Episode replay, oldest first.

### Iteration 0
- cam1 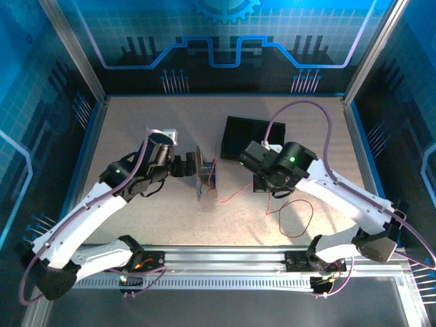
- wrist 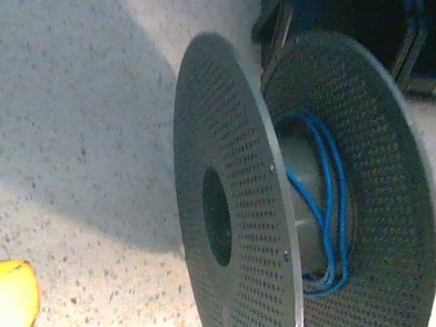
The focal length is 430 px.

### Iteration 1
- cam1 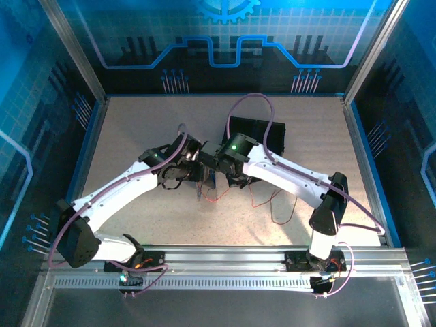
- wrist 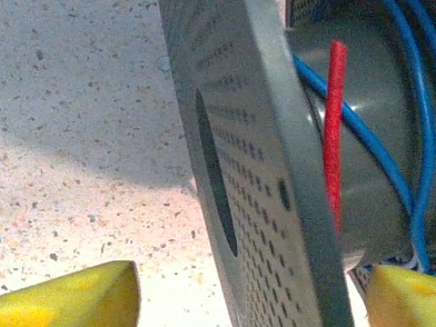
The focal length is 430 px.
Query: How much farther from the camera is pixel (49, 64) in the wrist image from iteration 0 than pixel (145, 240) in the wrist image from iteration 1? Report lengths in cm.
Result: 10.2 centimetres.
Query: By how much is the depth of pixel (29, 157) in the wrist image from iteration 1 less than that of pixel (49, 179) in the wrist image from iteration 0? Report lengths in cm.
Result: 9.4 centimetres.
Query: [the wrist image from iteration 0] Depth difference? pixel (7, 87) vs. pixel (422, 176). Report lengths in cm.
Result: Approximately 15.8 centimetres.
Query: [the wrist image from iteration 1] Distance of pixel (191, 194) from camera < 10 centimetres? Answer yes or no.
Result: No.
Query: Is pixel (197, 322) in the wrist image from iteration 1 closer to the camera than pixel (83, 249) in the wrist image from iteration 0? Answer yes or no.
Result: Yes.
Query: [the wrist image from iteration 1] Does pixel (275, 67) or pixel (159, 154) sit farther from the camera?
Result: Pixel (159, 154).
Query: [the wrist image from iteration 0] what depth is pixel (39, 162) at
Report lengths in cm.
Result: Approximately 32.4 centimetres.
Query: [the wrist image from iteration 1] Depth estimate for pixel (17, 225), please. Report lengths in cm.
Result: Approximately 23.2 centimetres.
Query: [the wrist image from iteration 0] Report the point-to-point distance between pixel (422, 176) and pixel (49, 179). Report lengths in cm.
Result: Approximately 25.5 centimetres.
